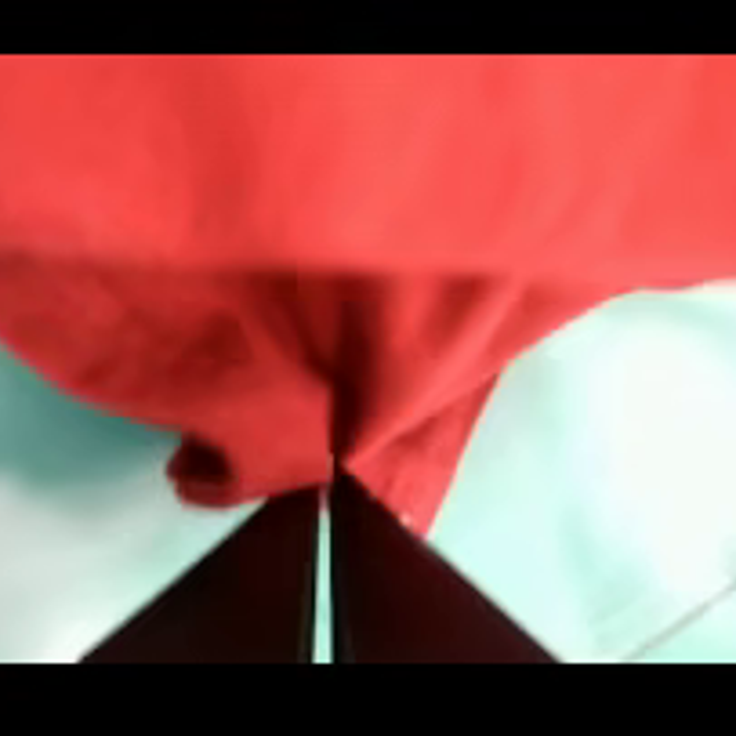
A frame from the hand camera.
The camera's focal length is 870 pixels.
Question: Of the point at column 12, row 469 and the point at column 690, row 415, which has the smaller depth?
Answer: The point at column 12, row 469

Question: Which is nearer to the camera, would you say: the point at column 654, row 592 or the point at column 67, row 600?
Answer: The point at column 67, row 600

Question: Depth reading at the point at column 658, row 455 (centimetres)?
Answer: 21.9 cm

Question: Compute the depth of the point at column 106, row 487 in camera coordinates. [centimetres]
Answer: 15.3 cm

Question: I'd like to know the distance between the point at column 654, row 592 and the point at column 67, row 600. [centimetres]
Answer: 15.4 cm

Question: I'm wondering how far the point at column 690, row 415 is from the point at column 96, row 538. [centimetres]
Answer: 14.5 cm

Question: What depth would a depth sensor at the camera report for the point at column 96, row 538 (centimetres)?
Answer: 15.6 cm

